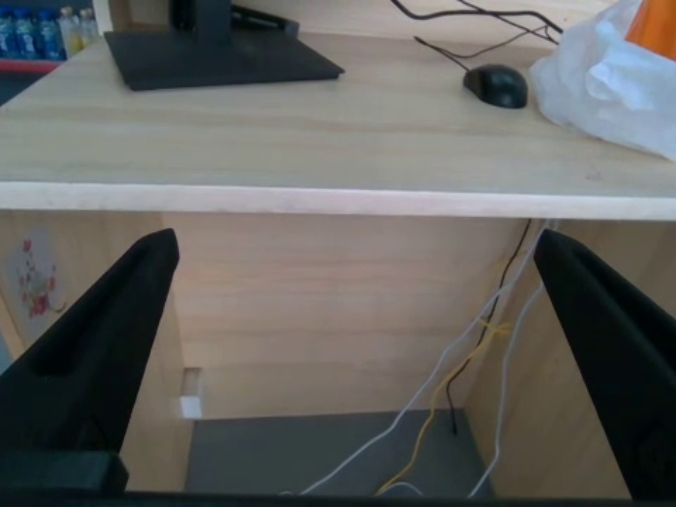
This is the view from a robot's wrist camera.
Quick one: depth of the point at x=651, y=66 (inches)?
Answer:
Somewhere near 14.0 inches.
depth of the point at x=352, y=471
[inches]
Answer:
Its depth is about 43.9 inches.
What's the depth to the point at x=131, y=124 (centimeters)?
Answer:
Roughly 35.7 centimeters from the viewpoint.
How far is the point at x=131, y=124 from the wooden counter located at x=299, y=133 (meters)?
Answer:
Looks like 0.131 meters.
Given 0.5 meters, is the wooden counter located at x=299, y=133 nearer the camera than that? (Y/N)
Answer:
Y
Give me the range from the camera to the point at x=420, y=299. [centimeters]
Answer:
Roughly 101.7 centimeters.
